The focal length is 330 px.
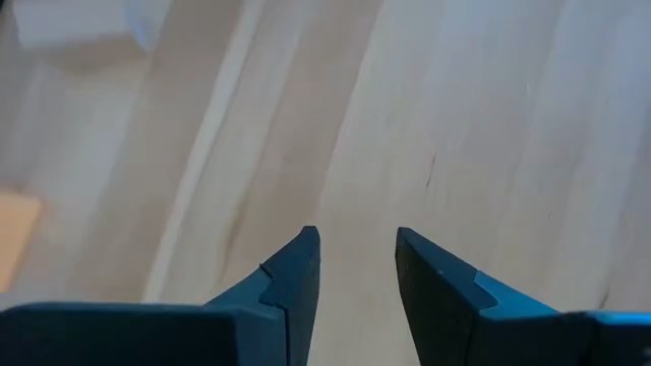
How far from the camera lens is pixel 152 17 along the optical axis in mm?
233

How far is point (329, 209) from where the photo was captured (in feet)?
0.780

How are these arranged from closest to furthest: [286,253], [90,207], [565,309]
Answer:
[286,253], [90,207], [565,309]

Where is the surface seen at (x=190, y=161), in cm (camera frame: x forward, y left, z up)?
(23.0, 9.7, 1.8)

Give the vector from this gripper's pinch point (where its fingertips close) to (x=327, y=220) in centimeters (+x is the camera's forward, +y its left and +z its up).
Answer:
(12.8, 1.1, -0.5)

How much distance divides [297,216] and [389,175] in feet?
0.241

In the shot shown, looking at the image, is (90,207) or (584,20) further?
(584,20)

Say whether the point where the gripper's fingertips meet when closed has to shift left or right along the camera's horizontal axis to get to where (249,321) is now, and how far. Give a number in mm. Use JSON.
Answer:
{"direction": "left", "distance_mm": 19}

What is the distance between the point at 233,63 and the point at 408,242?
20.0 cm

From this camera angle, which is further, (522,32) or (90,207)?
(522,32)

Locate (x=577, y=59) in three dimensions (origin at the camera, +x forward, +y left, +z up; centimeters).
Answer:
(26.5, -20.2, 10.3)

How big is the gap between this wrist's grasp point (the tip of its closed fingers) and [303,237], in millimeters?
24

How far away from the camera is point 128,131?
0.227 meters

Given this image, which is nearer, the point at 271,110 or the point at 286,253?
the point at 286,253

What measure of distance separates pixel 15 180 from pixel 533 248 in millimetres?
373

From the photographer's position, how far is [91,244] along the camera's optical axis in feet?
0.724

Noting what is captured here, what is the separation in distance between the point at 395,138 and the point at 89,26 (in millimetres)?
212

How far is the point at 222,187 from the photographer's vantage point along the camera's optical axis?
23.1cm

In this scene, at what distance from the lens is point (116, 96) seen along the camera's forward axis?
0.747ft

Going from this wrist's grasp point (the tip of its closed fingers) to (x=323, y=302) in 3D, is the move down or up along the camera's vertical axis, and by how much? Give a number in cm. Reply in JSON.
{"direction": "down", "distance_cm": 6.4}

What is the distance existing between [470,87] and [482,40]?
1.60 inches

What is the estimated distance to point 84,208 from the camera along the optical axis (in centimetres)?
22.2

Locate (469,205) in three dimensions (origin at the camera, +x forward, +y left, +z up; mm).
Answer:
(249, -107, -15)

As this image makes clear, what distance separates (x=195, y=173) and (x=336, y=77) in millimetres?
122

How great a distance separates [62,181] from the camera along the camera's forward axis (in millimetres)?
221

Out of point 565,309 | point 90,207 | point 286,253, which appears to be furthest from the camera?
point 565,309

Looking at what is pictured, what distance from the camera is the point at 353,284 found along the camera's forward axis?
0.236 metres
